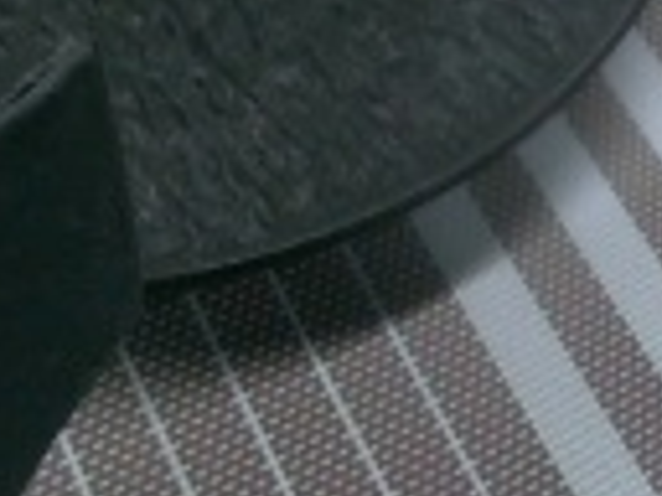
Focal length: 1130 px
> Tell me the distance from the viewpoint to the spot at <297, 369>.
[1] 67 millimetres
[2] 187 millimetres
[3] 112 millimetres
2
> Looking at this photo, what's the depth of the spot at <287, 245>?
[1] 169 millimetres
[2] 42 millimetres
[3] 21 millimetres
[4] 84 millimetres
1
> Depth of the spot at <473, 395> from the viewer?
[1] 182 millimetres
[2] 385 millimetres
1
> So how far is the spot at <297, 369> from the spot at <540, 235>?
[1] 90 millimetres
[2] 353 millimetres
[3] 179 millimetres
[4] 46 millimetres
4
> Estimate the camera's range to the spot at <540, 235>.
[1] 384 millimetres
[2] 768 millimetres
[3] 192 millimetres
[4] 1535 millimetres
3
